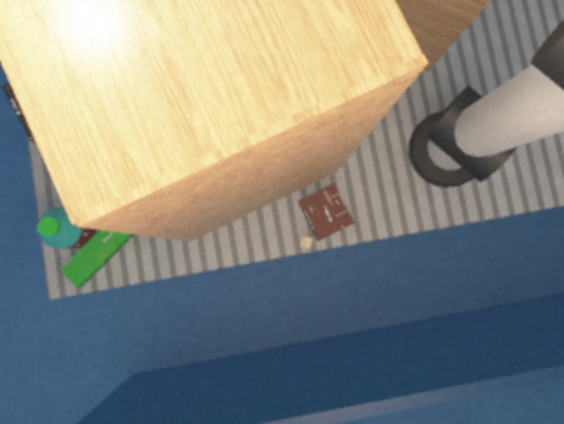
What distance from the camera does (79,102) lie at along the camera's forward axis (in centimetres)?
52.2

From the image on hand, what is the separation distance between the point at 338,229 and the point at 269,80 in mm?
716

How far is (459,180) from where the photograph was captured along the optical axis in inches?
48.10

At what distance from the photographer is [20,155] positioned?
6.161 feet

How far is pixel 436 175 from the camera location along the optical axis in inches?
48.09

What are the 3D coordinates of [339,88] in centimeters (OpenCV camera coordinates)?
(4.5, -9.4, 52.5)

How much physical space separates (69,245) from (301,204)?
0.394 m

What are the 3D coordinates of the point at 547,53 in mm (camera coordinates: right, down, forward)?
(216, -129, 555)

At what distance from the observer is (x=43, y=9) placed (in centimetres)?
52.5

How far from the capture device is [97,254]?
1201 mm

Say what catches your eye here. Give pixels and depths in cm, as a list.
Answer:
- bottle [62, 231]: 109.1 cm

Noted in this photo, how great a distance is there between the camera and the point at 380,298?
187.2cm

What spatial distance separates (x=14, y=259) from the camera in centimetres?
186.2
